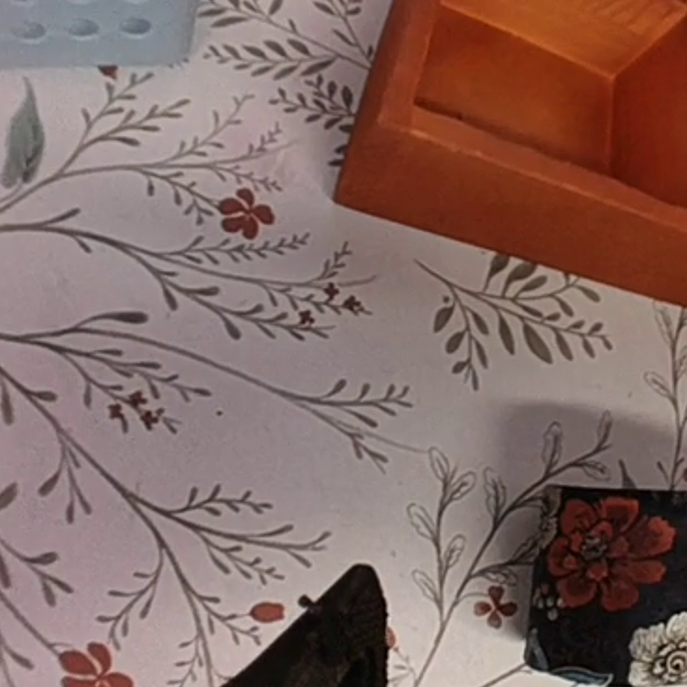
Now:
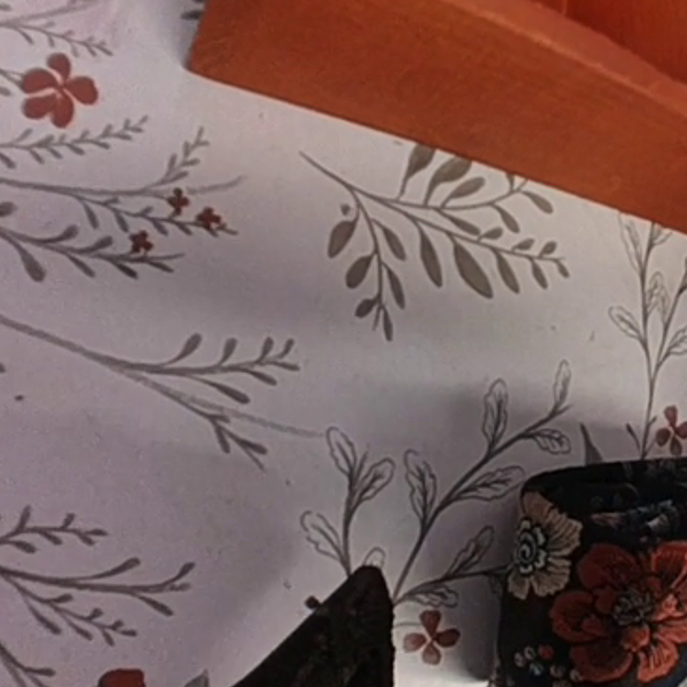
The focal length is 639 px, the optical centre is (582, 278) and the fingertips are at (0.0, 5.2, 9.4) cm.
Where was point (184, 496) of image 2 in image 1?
[328, 486]
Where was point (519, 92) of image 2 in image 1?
[561, 220]
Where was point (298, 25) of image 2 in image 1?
[411, 181]
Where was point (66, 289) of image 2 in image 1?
[255, 345]
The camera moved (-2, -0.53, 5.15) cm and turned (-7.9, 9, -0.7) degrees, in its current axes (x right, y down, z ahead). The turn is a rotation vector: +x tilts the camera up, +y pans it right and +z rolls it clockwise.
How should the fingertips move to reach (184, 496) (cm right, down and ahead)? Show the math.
In image 1: (328, 486)
Lens distortion: too large to triangulate
Depth by eye ≈ 9.0 cm
Right of the camera ≈ -6.8 cm
Down from the camera ≈ 3.7 cm
Offset = (right, down, depth) - fingertips = (-6.8, 3.7, 9.0) - (0.0, 5.2, 9.4) = (-6.8, -1.5, -0.4) cm
If I closed now, would that point be between the fingertips? no
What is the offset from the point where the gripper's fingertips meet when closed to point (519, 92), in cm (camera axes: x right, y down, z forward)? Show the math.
In image 1: (561, 220)
Lens distortion: small
With the camera's turn undone = (561, 220) rotated by (7.9, -9, 0.7) degrees = (459, 127)
Disparity in x = 459 - 519 = -60 px
Pixels from centre = 459 - 582 = -123 px
Depth = (focal length * move right - pixels from centre * move ahead) / disparity = (639 * (-2) - (-123) * 5.15) / (-60) = (-1278 - (-633.45)) / (-60) = -644.55 / (-60) = 10.7 cm
Right of the camera = (x - centre x) * depth / focal length = (519 - 582) * 10.7 / 639 = -1.1 cm
Down from the camera = (y - centre y) * depth / focal length = (92 - 278) * 10.7 / 639 = -3.1 cm
Offset = (right, down, depth) - fingertips = (-1.1, -3.1, 10.7) - (0.0, 5.2, 9.4) = (-1.1, -8.3, 1.3) cm
If I closed now, would that point be between the fingertips? no
